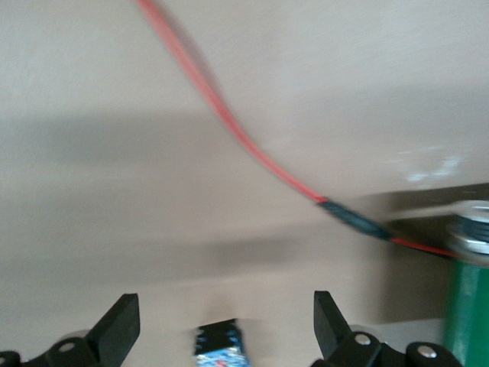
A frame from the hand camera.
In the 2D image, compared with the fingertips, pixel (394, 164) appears higher.
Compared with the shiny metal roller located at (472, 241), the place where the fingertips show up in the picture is lower.
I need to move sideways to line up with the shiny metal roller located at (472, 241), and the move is 12.7 cm to the right.
